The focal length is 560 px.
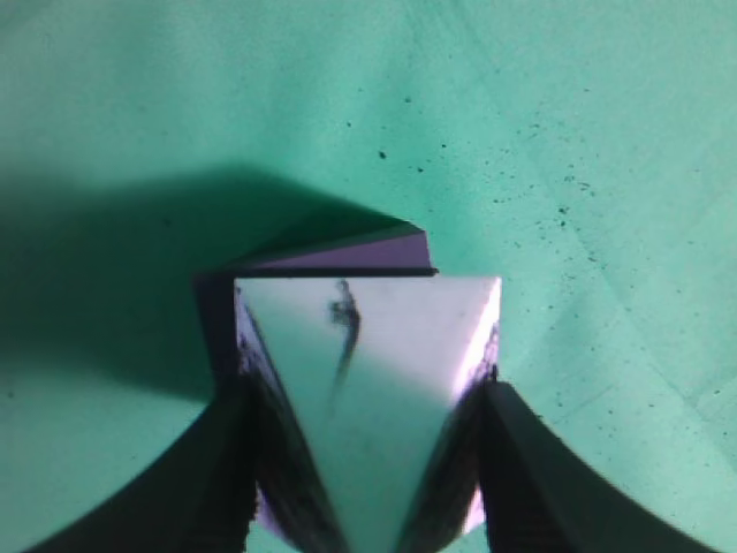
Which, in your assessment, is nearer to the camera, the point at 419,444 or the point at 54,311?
the point at 419,444

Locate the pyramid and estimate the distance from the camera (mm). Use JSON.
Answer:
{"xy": [381, 334], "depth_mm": 111}

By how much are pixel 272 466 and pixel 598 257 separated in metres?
0.148

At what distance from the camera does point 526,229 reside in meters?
0.206

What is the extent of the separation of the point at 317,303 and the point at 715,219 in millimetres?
167

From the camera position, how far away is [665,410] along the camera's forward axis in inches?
8.34

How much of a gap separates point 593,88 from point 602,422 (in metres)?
0.122

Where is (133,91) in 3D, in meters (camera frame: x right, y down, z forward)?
(-0.084, -0.058, 0.202)

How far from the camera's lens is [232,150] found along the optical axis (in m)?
0.203

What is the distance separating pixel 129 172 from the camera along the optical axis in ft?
0.669

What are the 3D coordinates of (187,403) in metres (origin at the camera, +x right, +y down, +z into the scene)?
(-0.068, 0.055, 0.210)

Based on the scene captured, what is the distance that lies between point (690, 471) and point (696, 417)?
0.021m

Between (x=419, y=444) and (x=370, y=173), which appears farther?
(x=370, y=173)

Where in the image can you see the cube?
(213, 310)

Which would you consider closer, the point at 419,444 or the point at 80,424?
the point at 419,444

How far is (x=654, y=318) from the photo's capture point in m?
0.210

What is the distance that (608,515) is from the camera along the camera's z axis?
0.233 feet

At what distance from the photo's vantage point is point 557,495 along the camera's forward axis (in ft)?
0.252

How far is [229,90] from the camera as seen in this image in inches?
7.92
